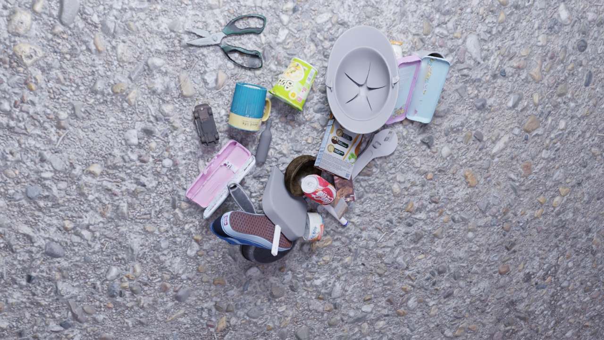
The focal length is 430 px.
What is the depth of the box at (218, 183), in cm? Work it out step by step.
Opposite edges: (246, 148), (197, 204)
Real size ≈ 19.3 cm
Size in pixels = √((246 - 197)² + (204 - 148)²) = 74 px
Distance = focal length · real size / size in pixels = 430 · 19.3 / 74 = 112.1 cm
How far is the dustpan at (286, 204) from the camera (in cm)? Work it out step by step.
Opposite edges: (274, 165), (294, 240)
Real size ≈ 20.4 cm
Size in pixels = √((294 - 274)² + (240 - 165)²) = 78 px
Distance = focal length · real size / size in pixels = 430 · 20.4 / 78 = 112.5 cm
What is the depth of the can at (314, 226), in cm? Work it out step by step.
Opposite edges: (316, 212), (312, 241)
Real size ≈ 8.5 cm
Size in pixels = √((316 - 312)² + (241 - 212)²) = 29 px
Distance = focal length · real size / size in pixels = 430 · 8.5 / 29 = 126.0 cm
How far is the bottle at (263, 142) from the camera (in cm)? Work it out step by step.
Opposite edges: (270, 119), (259, 164)
Real size ≈ 12.3 cm
Size in pixels = √((270 - 259)² + (164 - 119)²) = 46 px
Distance = focal length · real size / size in pixels = 430 · 12.3 / 46 = 115.0 cm
